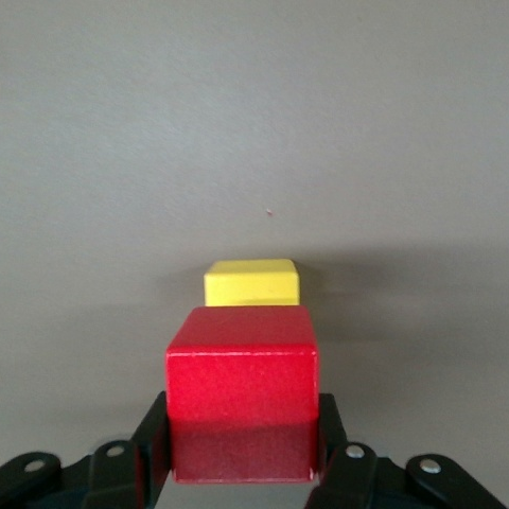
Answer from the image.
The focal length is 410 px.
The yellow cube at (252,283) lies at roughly twenty-two centimetres from the camera.
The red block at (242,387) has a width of five centimetres.
